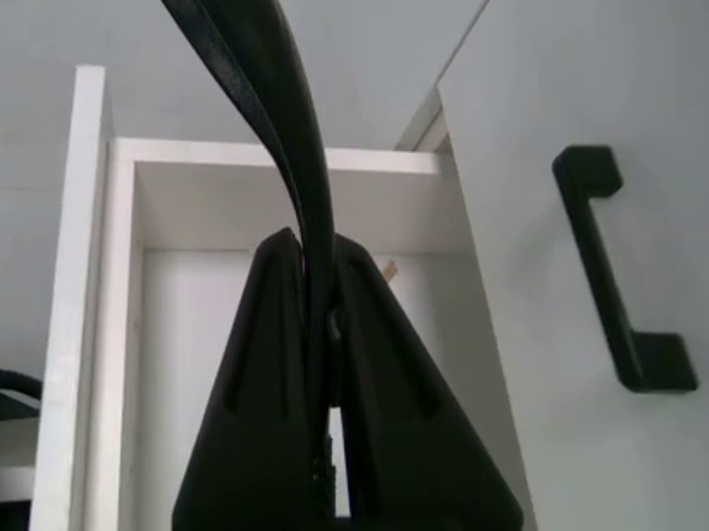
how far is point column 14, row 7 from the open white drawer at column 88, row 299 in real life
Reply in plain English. As the crow flies, the open white drawer at column 88, row 299 to point column 14, row 7 is 97.8 centimeters.
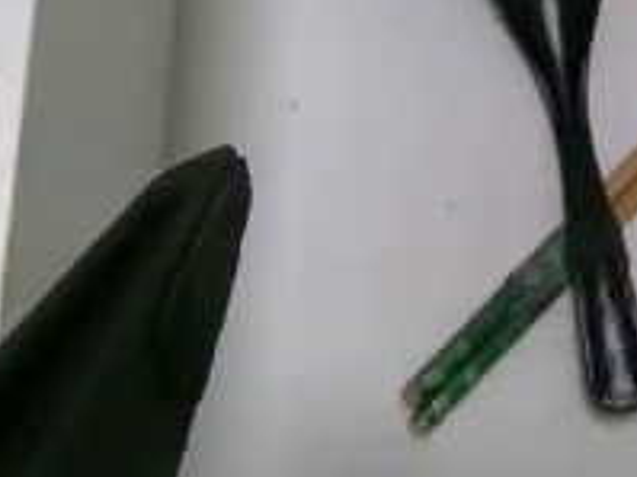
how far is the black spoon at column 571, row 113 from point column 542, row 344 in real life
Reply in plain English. As the crow flies, point column 542, row 344 to the black spoon at column 571, row 113 is 6.7 centimeters.
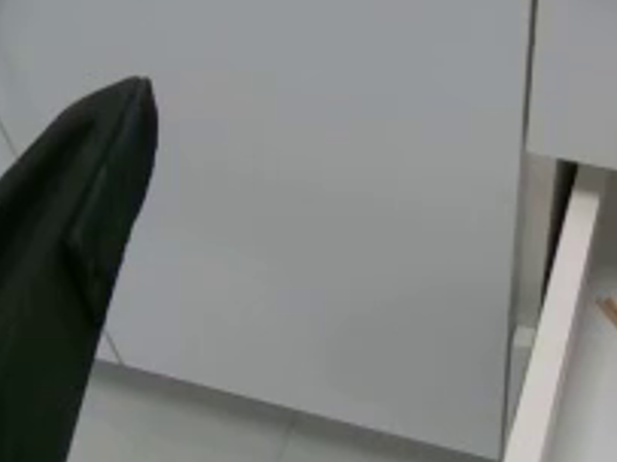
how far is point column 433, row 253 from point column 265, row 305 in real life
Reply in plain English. As the crow flies, point column 265, row 305 to point column 433, row 253 is 18.9 centimeters.
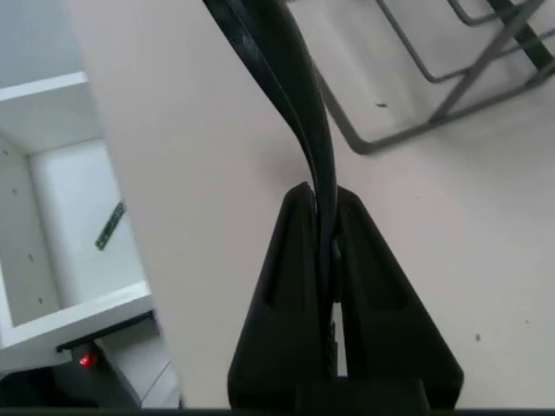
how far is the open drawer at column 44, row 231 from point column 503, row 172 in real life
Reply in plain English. As the crow flies, point column 503, row 172 to the open drawer at column 44, row 231 is 61.3 centimeters.
